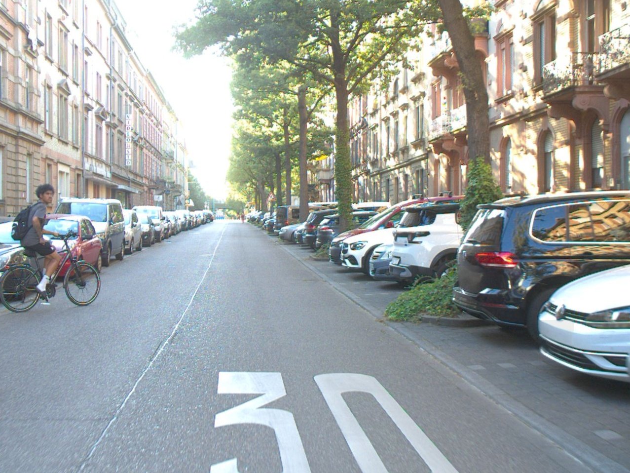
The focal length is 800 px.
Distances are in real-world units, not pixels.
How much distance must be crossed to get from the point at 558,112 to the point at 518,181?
18.6ft

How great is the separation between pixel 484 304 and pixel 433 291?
2678 mm

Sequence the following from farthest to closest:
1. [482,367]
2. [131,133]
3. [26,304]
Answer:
[131,133] > [26,304] > [482,367]

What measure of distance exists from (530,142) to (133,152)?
5072 cm

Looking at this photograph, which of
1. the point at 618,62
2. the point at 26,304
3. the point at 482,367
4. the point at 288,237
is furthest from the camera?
the point at 288,237

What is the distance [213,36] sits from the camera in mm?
23019

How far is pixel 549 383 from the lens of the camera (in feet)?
23.5

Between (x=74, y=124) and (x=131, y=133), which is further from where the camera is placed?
(x=131, y=133)

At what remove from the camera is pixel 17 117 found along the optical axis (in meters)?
33.0

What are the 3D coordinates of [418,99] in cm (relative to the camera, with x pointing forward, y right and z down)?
(4559, 589, -744)

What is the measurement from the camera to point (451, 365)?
326 inches

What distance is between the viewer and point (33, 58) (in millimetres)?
35361

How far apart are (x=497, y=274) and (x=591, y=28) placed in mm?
18093

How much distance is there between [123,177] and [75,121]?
17629 mm

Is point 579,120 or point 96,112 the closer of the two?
point 579,120

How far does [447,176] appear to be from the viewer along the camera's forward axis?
39708mm

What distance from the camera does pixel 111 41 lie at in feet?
193

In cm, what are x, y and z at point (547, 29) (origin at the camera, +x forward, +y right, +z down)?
(2725, 788, -666)

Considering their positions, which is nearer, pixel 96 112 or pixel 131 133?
pixel 96 112

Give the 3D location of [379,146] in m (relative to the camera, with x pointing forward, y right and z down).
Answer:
(57.97, 4.69, -6.21)

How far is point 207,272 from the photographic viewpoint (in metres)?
20.9

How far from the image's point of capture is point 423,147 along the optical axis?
147 feet

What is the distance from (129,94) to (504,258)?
64568 mm
